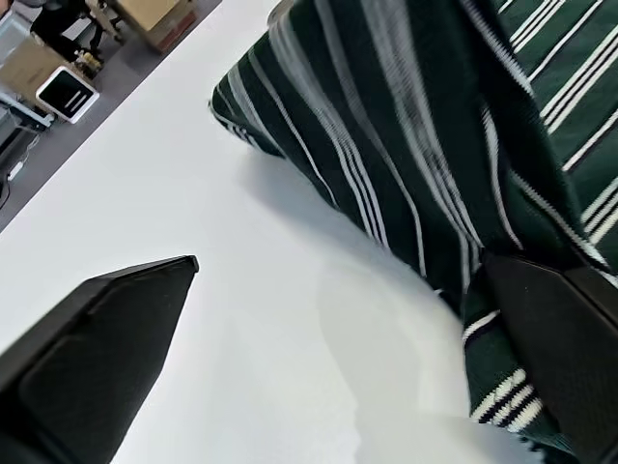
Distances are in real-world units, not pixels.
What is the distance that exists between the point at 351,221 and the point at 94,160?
333 millimetres

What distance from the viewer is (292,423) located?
0.136 m

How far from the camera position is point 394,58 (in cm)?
8.5

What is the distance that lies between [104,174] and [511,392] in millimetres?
382

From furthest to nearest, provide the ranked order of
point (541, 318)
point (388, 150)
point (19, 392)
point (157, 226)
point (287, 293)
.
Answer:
point (157, 226)
point (287, 293)
point (388, 150)
point (541, 318)
point (19, 392)

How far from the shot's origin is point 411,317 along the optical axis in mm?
135

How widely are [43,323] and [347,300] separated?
117 mm

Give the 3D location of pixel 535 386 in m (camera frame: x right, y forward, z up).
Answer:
(0.054, 0.073, -0.034)

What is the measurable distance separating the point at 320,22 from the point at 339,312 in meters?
0.119

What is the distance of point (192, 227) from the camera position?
0.225 m

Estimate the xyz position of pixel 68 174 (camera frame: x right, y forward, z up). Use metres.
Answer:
(-0.296, 0.342, 0.086)

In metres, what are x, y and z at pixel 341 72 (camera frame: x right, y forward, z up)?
(0.007, 0.101, 0.060)

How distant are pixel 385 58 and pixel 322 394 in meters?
0.134

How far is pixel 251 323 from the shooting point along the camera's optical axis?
169mm

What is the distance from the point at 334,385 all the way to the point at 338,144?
0.109 meters

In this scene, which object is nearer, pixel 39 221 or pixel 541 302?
pixel 541 302

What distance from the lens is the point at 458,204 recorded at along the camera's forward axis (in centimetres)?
10.4

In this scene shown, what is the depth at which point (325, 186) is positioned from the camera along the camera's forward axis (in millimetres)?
158

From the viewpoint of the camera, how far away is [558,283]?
0.218 ft

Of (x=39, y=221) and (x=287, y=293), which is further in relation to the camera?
(x=39, y=221)

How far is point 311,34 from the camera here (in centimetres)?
9.8

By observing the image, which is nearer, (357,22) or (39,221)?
(357,22)

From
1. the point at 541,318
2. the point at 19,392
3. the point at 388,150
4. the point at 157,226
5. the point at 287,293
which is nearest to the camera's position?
the point at 19,392
